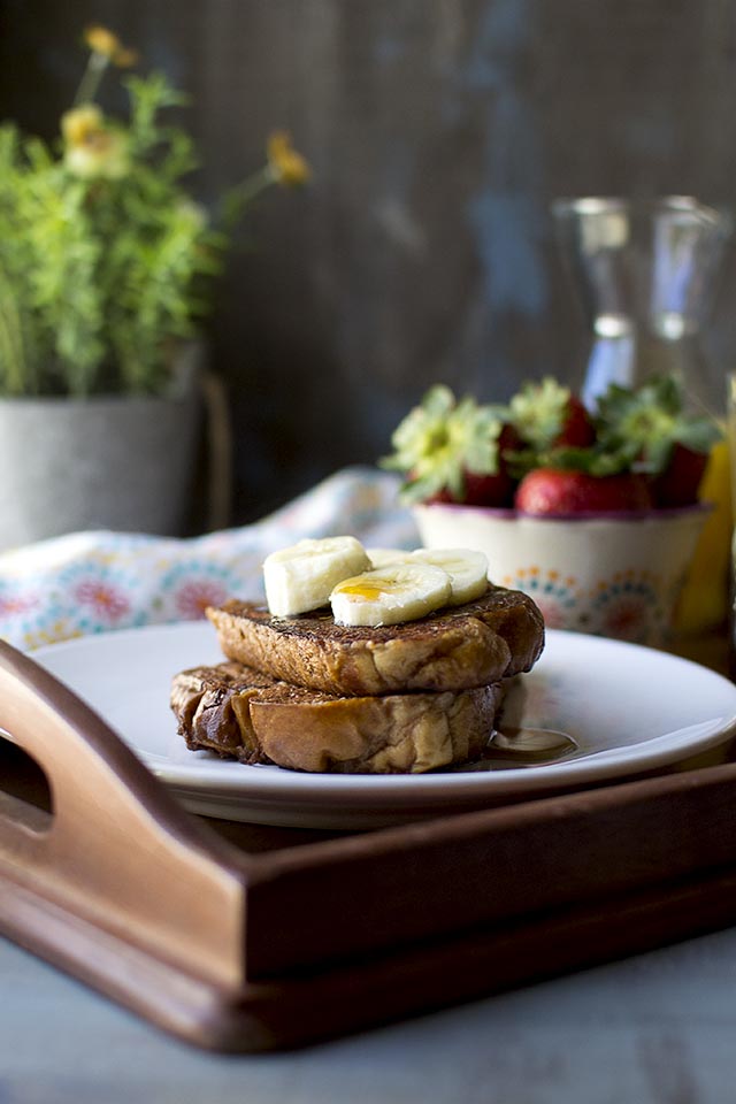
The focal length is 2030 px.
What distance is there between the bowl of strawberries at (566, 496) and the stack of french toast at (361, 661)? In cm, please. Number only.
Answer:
21.0
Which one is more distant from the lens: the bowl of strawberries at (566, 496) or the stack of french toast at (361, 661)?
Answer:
bowl of strawberries
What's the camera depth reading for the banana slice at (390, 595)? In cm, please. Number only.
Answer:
58.8
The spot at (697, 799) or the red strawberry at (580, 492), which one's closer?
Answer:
spot at (697, 799)
